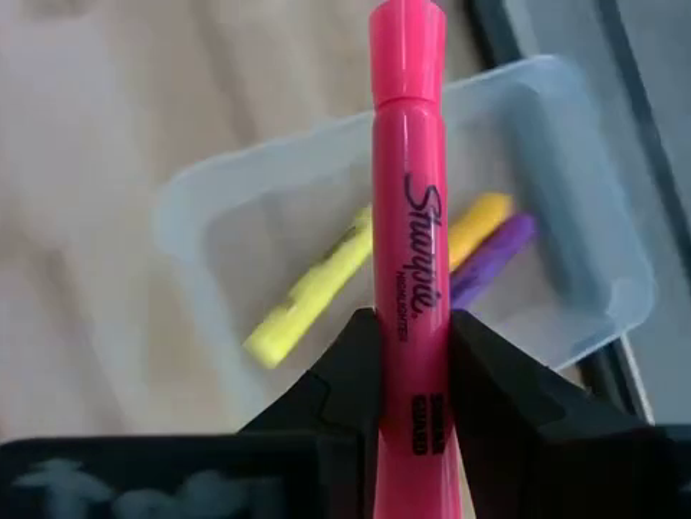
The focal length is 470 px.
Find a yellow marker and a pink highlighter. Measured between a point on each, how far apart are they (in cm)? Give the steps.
Yellow marker: pixel (284, 326), depth ≈ 21.6 cm
Pink highlighter: pixel (418, 449), depth ≈ 9.0 cm
Gap in the image plane ≈ 5.1 cm
Depth gap = 21.6 - 9.0 = 12.6 cm
Total distance = √(gap in the image plane² + depth gap²) = √(5.1² + 12.6²) = 13.6 cm
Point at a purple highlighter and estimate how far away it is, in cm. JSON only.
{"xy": [472, 276], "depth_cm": 24.1}
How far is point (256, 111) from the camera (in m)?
0.229
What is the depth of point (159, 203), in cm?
21.4
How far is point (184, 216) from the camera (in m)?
0.216
